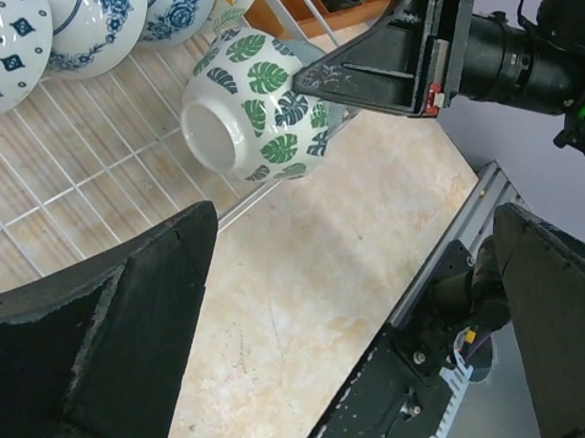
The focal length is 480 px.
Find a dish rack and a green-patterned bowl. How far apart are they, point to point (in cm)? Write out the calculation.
Dish rack: at (88, 165), depth ≈ 40.5 cm
Green-patterned bowl: at (252, 129), depth ≈ 30.6 cm
Gap in the image plane ≈ 16.2 cm
Depth gap = 40.5 − 30.6 = 9.9 cm
Total distance = √(gap in the image plane² + depth gap²) = √(16.2² + 9.9²) = 19.0 cm
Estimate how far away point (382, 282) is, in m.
0.558
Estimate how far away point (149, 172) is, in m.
0.436
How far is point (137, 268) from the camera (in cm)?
9.8
